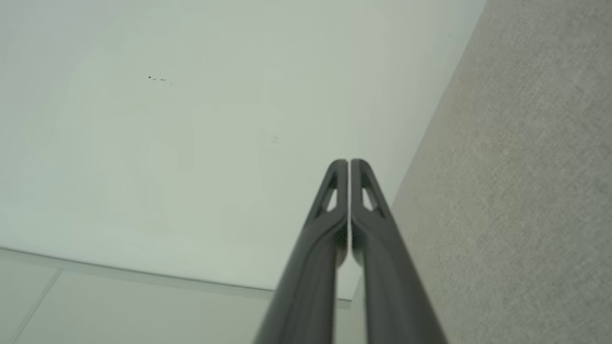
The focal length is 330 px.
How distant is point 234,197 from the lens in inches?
34.73

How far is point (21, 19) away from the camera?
0.59m

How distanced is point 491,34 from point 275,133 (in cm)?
51.1

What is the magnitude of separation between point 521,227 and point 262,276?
3.152 ft

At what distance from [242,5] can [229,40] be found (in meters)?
0.07

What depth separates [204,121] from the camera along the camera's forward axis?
0.74m

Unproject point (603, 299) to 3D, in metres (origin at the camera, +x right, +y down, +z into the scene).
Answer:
(0.146, 0.064, 0.142)

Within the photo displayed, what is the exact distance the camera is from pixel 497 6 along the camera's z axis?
290mm

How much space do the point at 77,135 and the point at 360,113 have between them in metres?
0.60

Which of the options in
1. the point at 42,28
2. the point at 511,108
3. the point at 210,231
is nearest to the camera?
the point at 511,108

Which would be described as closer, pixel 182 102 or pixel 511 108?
pixel 511 108

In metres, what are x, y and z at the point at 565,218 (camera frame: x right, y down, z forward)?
(0.149, 0.028, 0.169)

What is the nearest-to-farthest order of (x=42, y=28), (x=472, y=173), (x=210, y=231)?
(x=472, y=173), (x=42, y=28), (x=210, y=231)

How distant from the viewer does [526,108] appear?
215 mm

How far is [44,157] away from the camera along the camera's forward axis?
75.9 cm

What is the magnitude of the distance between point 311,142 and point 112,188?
18.85 inches

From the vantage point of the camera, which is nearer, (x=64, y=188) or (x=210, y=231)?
(x=64, y=188)

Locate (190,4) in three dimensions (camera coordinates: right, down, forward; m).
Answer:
(-0.207, -0.301, 0.584)

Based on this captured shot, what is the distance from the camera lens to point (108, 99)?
682 mm

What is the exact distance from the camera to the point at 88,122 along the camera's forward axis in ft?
2.33

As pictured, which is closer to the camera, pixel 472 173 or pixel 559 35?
pixel 559 35

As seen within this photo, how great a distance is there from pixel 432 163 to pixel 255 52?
413 millimetres

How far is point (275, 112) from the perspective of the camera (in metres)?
0.70
